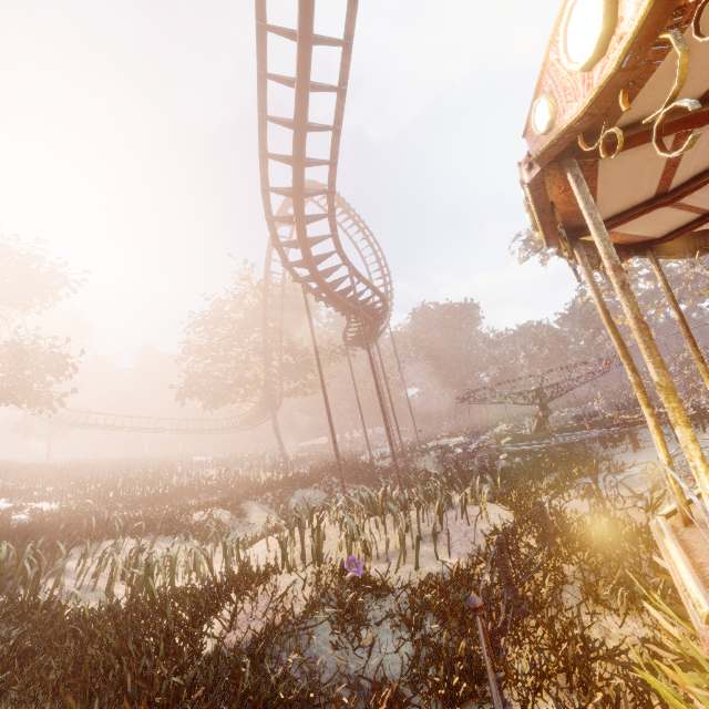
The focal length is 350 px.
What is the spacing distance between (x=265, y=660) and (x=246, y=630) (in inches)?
30.2

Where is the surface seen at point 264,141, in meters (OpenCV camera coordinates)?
(-2.61, -6.16, 10.23)

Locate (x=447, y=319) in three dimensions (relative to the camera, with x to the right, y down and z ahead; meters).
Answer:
(19.91, -7.51, 76.31)

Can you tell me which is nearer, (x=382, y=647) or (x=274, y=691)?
(x=274, y=691)

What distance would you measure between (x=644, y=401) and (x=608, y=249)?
7.64 feet

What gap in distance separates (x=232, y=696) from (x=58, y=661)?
12.6 feet

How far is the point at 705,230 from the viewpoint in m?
5.57

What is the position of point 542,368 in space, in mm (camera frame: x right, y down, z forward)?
(40985, 3022, 77375)

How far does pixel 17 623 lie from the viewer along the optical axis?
632cm

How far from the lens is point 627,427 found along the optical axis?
20.1 m

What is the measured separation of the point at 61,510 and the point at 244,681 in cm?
2232

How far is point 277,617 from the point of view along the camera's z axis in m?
5.43

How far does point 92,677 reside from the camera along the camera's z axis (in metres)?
4.88

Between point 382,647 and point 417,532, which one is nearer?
point 382,647

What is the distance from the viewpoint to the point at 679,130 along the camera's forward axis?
273 centimetres

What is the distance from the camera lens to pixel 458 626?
5.46 metres

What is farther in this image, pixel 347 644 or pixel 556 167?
pixel 347 644

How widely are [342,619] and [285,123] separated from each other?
36.3 ft

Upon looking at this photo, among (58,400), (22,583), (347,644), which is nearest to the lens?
(347,644)

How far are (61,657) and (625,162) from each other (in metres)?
9.68

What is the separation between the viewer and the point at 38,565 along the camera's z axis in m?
7.79

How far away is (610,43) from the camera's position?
1.90 meters

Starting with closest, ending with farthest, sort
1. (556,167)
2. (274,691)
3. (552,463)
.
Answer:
(556,167) → (274,691) → (552,463)
